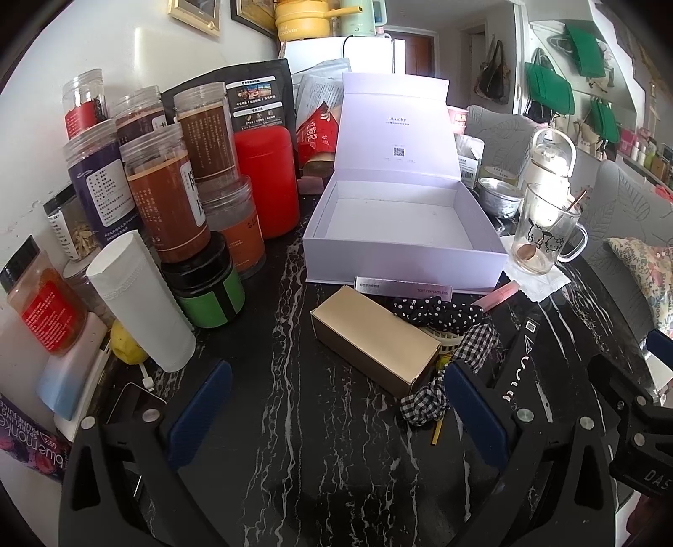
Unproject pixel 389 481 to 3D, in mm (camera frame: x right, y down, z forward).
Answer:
(39, 139, 141)

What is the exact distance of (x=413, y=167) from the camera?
39.5 centimetres

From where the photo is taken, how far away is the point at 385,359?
177 mm

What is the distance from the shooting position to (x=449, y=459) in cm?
14.6

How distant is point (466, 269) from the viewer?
0.817 feet

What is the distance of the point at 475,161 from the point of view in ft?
1.50

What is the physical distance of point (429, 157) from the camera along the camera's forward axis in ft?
1.30

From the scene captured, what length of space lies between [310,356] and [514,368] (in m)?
0.18

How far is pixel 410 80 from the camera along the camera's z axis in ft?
1.29

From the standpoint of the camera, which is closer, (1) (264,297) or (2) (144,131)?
(2) (144,131)

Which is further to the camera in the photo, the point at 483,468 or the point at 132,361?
the point at 132,361

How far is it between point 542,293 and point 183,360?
42.6 centimetres

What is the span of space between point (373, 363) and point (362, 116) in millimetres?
460

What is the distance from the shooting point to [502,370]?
170 millimetres

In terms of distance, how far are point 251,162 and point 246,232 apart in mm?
91

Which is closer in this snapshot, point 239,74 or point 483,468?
point 483,468

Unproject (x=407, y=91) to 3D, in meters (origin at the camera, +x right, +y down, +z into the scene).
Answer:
(0.154, -0.410, 0.419)

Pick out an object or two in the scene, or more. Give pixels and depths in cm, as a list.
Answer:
- gold carton (374, 341): 18.9 cm
- red canister (266, 180): 30.3 cm
- pink tube (498, 295): 24.7 cm
- white cylinder (143, 307): 16.4 cm
- black PUCO box (520, 371): 16.6 cm
- black marble table (302, 420): 18.0 cm
